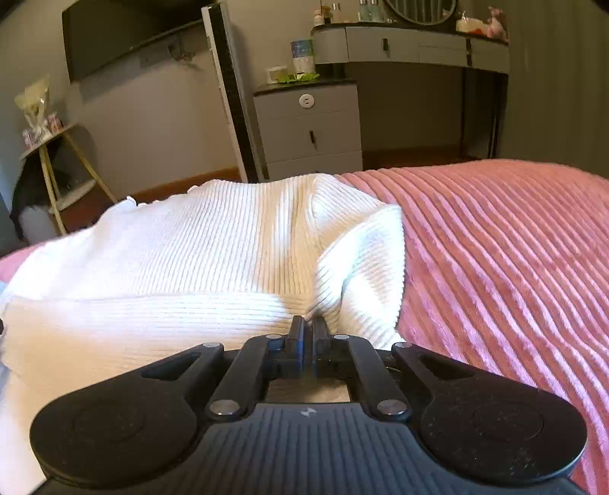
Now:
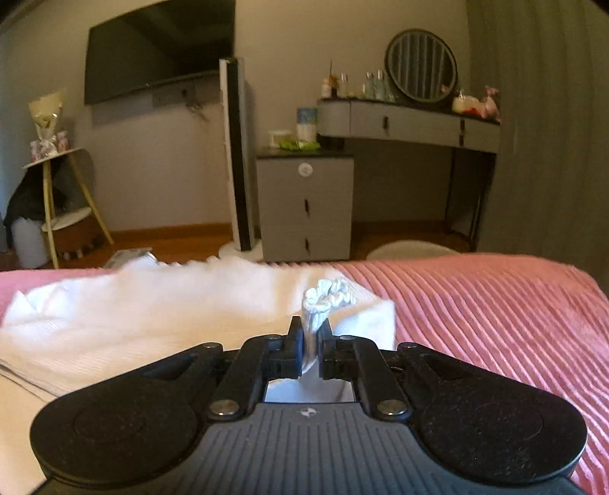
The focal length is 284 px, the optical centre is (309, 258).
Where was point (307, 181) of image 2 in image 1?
[309, 111]
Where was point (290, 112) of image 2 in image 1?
[285, 49]
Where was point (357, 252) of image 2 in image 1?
hidden
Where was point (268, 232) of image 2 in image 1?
[275, 168]
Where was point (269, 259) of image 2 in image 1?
hidden
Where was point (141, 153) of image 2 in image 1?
[136, 115]
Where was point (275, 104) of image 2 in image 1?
[267, 41]
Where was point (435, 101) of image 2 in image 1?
[437, 24]
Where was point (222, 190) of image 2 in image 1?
[225, 135]
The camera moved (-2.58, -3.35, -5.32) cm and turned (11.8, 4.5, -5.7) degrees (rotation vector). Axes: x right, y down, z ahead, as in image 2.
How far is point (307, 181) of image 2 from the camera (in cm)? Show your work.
In image 1: (309, 111)
Lens distortion: too large to triangulate
Estimated depth ~ 113.3 cm
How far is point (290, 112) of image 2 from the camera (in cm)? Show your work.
In image 1: (285, 49)
Lens distortion: too large to triangulate
Estimated depth ~ 131.7 cm
